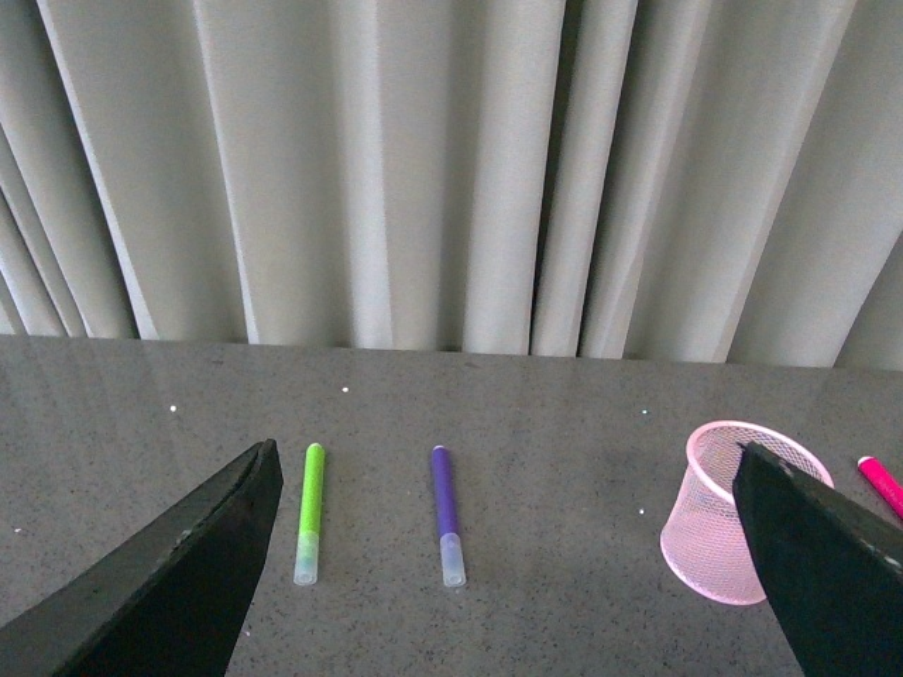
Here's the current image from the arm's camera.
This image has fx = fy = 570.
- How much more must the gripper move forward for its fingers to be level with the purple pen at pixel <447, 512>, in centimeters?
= 23.8
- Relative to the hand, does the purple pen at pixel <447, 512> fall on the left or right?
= left
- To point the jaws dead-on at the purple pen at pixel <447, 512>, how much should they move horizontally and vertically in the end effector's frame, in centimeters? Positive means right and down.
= (-1.1, 26.3)
